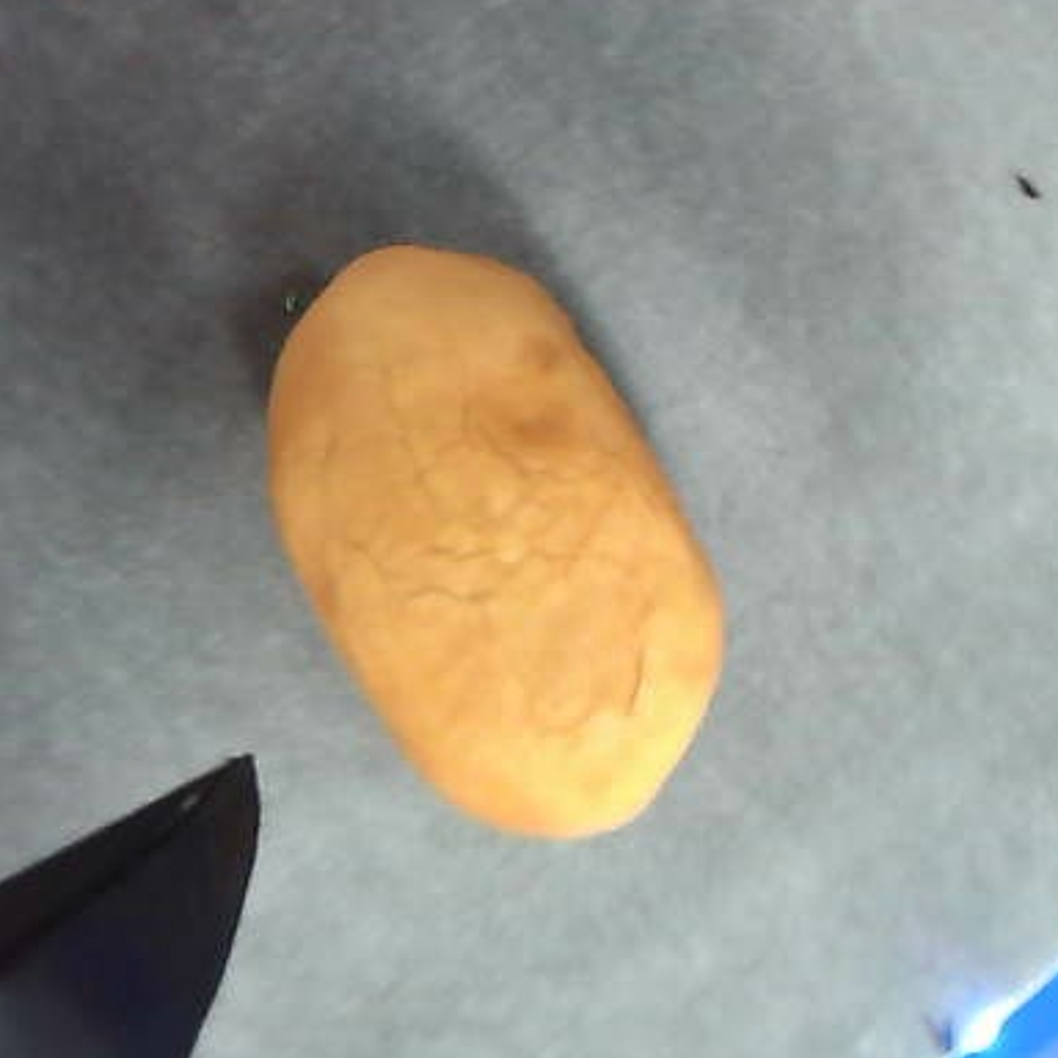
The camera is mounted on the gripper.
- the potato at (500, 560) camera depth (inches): 6.7
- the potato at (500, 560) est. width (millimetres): 52
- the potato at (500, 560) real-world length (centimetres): 9.1
